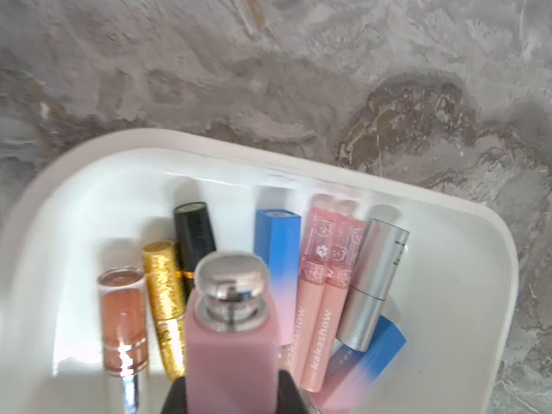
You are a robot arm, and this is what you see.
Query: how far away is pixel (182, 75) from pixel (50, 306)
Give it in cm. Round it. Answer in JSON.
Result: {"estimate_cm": 13}
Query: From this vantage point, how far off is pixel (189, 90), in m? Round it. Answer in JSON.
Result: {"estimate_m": 0.18}
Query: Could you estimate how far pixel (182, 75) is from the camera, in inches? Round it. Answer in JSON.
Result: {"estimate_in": 7}
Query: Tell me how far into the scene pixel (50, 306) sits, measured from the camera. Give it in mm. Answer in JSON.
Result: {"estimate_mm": 166}
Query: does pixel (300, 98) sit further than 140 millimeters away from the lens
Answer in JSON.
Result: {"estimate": true}
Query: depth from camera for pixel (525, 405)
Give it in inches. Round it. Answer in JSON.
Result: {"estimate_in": 14}
